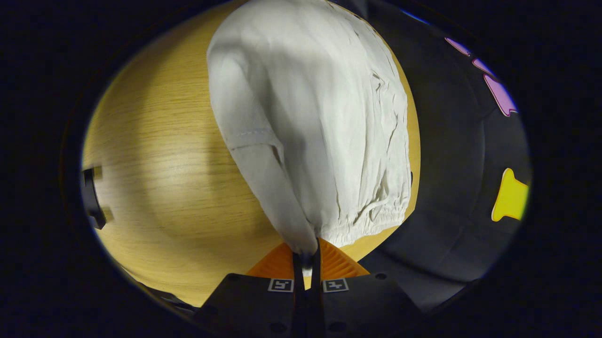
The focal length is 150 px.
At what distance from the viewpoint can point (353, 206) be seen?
15.4cm

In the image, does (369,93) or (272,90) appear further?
(369,93)

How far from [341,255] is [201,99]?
0.535 feet

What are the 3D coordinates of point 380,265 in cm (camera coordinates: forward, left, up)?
(34.6, -25.5, -34.3)

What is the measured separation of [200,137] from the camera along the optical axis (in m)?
0.080

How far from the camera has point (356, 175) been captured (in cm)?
15.3

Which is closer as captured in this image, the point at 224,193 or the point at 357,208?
the point at 224,193

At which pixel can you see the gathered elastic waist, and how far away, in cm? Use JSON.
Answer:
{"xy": [371, 218], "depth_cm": 17.2}

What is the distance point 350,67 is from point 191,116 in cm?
18.8

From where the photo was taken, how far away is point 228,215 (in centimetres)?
9.7

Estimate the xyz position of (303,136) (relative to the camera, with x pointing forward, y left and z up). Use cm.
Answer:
(11.6, -0.1, 3.2)

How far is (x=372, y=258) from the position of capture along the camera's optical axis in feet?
1.278

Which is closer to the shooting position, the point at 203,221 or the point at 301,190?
the point at 203,221

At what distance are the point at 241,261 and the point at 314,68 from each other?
0.711 feet

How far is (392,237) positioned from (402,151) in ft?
1.269

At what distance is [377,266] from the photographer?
0.345 meters

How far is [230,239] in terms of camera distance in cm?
9.8

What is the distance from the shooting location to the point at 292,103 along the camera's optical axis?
10.7 centimetres
